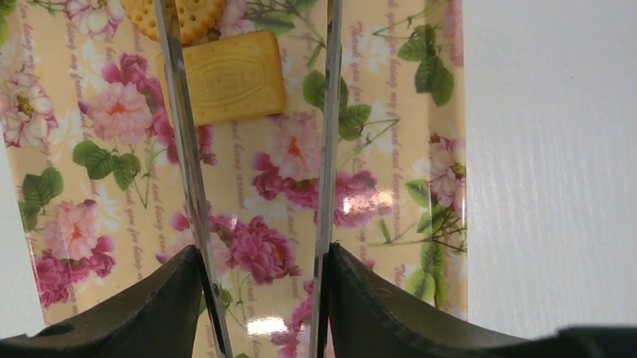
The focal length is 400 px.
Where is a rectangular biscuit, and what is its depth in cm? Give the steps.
Location: (235, 67)
Edge pixels: (188, 85), (281, 70)
Size in the image = sqrt((281 - 188)^2 + (85 - 70)^2) = 94 px
Real size: about 4.3 cm
Depth = focal length * real size / size in the image = 400 * 4.3 / 94 = 18.3 cm
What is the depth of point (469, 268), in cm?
20.0
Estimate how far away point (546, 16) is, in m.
0.17
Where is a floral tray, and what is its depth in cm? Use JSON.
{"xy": [90, 143], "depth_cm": 20.3}
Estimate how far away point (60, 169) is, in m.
0.21
